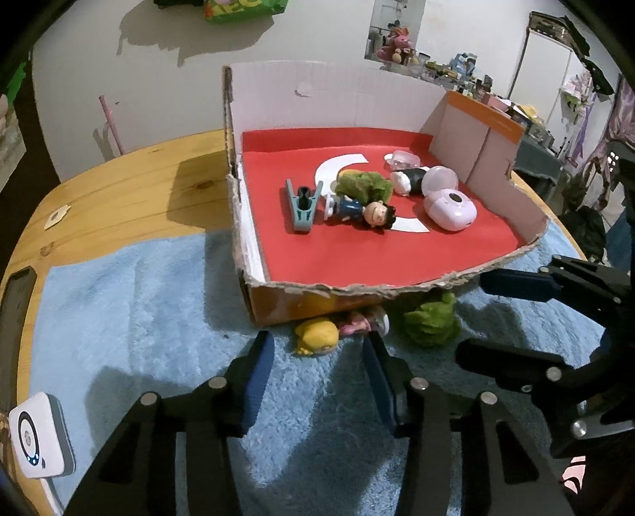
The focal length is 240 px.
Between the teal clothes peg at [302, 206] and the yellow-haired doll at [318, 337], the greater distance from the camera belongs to the teal clothes peg.
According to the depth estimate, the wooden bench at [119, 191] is 20.7 centimetres from the camera.
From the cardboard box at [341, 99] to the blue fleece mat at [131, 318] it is 28.3 centimetres.
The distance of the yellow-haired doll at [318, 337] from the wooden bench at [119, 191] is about 28.6 centimetres.
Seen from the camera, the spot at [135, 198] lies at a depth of 19.9 centimetres.
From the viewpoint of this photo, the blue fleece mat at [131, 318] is 11.9 centimetres away.
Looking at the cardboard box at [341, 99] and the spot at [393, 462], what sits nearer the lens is the spot at [393, 462].
